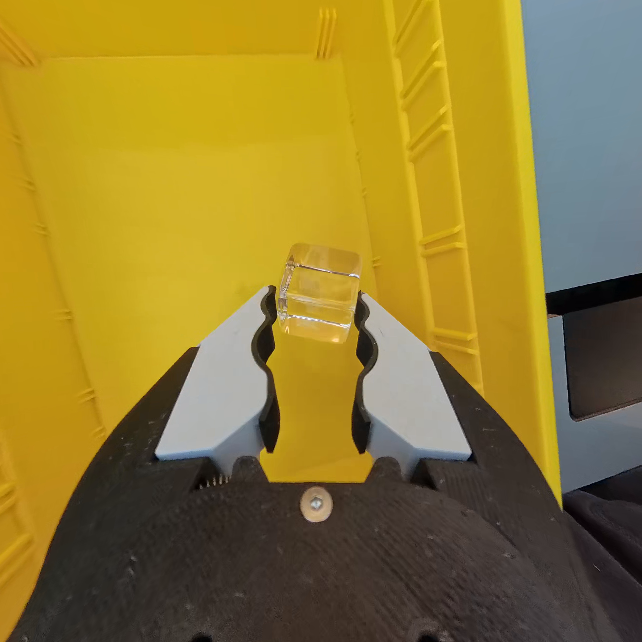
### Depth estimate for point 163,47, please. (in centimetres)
14.6

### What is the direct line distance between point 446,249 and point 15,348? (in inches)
7.7

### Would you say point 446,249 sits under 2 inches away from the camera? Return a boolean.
False

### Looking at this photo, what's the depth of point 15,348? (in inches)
4.7

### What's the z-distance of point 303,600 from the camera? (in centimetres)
4.0

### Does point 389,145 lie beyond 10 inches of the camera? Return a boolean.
False

